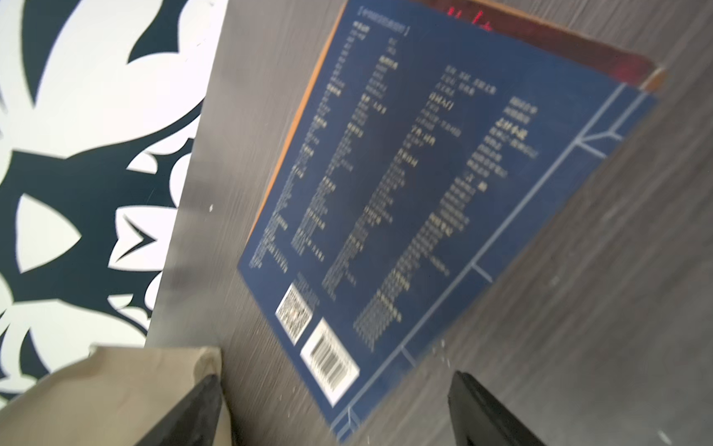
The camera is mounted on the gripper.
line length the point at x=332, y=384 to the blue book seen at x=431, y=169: 14.9 cm.
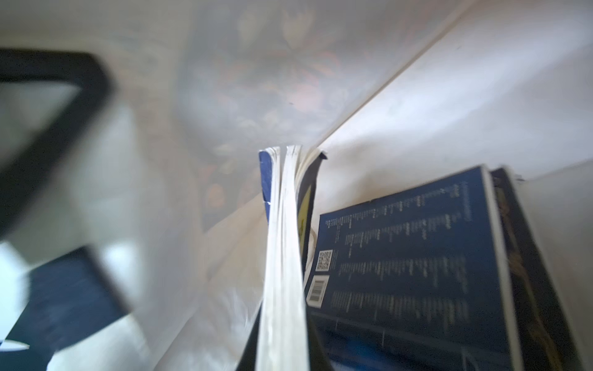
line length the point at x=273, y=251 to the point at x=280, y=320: 2.1 cm.
